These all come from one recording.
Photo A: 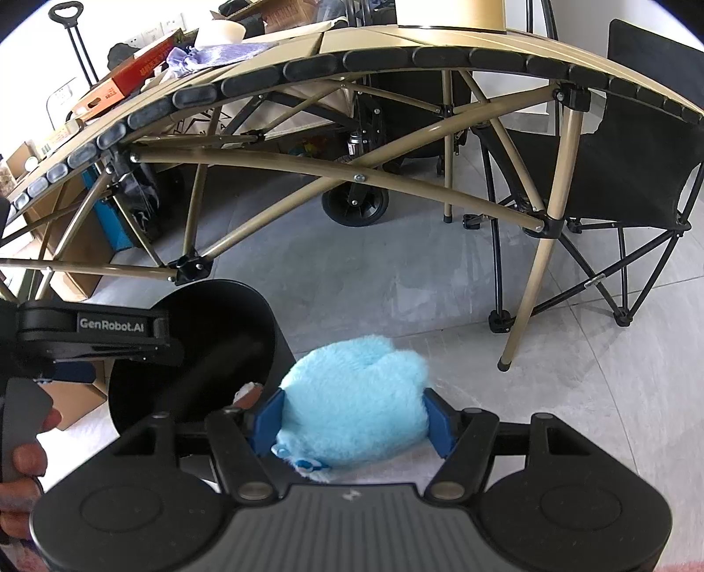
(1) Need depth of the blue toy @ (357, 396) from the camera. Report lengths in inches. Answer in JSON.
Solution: {"result_in": 5}
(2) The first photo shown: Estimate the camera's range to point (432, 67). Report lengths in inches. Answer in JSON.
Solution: {"result_in": 5}
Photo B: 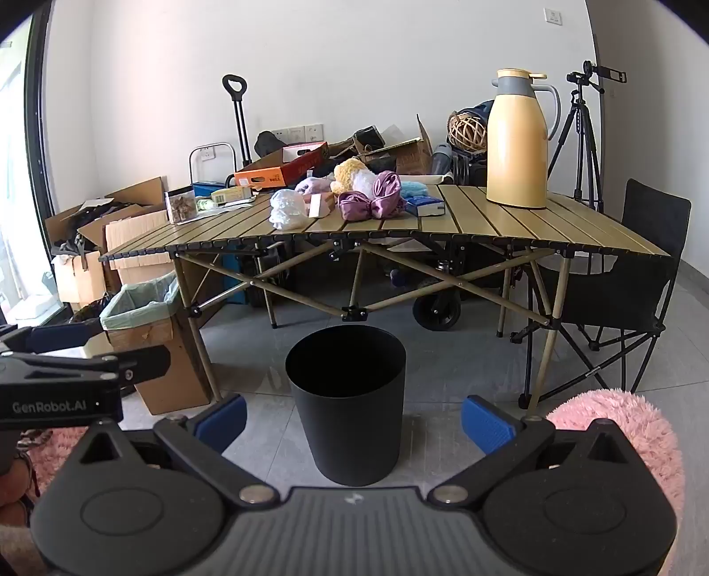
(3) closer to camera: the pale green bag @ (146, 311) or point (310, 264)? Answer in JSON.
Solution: {"result": "pale green bag @ (146, 311)"}
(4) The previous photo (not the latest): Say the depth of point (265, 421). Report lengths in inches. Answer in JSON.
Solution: {"result_in": 4}
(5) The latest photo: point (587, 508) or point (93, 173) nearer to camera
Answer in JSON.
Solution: {"result": "point (587, 508)"}
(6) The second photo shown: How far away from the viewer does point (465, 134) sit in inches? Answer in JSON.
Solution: {"result_in": 45}
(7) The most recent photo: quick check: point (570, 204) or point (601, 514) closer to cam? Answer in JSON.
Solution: {"result": "point (601, 514)"}
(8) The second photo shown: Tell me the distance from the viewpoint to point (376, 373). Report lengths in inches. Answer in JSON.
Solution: {"result_in": 27}
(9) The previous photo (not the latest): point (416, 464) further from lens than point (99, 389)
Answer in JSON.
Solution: {"result": false}
